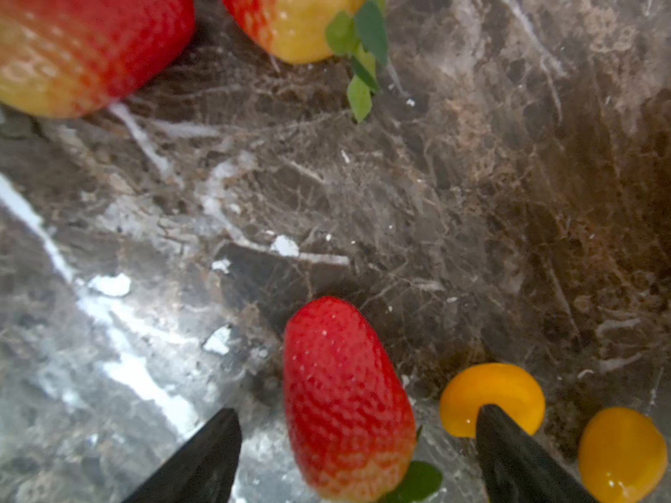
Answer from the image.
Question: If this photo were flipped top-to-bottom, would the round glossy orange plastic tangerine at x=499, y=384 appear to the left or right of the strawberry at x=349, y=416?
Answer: right

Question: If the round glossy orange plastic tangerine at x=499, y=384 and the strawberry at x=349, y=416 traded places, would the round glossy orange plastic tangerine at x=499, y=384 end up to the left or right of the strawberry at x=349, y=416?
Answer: left

